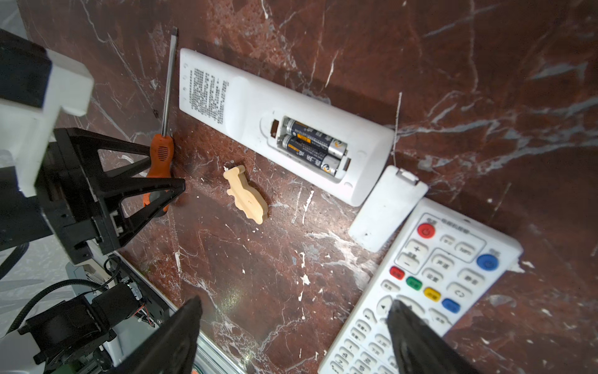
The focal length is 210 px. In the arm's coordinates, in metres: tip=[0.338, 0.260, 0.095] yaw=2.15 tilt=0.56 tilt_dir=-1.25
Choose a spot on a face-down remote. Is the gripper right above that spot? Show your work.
Face-down remote: pixel (246, 107)
Where the gripper would land: (346, 225)
Gap right in the image ~ -0.075 m
Gap up in the image ~ 0.081 m
Image right, in the arm's axes = (cos(yaw), sin(yaw)) = (cos(2.15), sin(2.15)) = (-0.547, 0.837)
Image up, in the arm's axes = (-sin(yaw), cos(yaw)) = (-0.837, -0.547)
Move = gap right * image right + gap up * image up = -0.075 * (-0.547, 0.837) + 0.081 * (-0.837, -0.547) = (-0.027, -0.107) m
New position = tip + move = (0.338, 0.260) + (-0.027, -0.107) = (0.311, 0.153) m
Length of the move = sqrt((-0.027)**2 + (-0.107)**2) = 0.110 m
Lined up (within 0.02 m)? 0.110 >= 0.02, so no
